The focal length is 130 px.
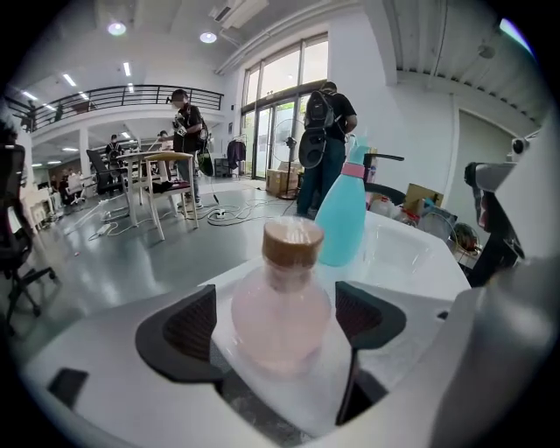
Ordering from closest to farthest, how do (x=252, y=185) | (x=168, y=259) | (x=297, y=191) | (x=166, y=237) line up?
1. (x=168, y=259)
2. (x=166, y=237)
3. (x=297, y=191)
4. (x=252, y=185)

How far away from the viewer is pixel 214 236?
45.10 inches

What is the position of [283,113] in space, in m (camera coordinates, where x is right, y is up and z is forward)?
(0.119, 3.119, 3.157)

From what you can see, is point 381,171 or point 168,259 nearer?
point 168,259

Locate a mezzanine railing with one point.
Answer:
(114, 92)

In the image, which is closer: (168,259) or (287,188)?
(168,259)

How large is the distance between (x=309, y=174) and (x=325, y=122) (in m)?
0.613

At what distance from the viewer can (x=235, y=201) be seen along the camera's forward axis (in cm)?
214.2

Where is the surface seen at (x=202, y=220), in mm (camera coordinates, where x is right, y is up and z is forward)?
(-879, 10, 1396)

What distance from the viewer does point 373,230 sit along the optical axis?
0.371m

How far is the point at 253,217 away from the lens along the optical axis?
5.274 ft

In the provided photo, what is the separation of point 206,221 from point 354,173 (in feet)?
5.026

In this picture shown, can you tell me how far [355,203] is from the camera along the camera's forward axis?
0.528ft

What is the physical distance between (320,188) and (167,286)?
179.3 cm

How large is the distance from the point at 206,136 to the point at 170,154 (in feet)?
2.877

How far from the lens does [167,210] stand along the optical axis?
156.7 cm

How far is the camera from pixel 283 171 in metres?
2.607

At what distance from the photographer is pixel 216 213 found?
1542 millimetres
